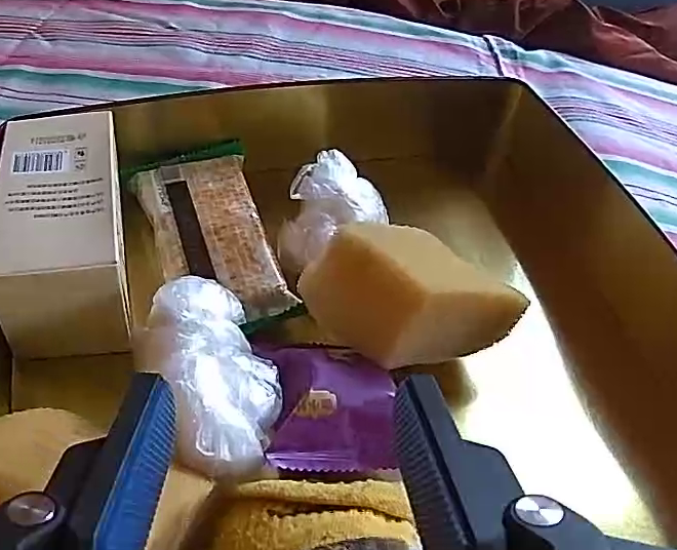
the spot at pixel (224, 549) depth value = 166 mm
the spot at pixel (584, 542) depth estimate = 73 mm
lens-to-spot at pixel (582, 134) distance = 408 mm
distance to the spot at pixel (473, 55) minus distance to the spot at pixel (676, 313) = 204 mm
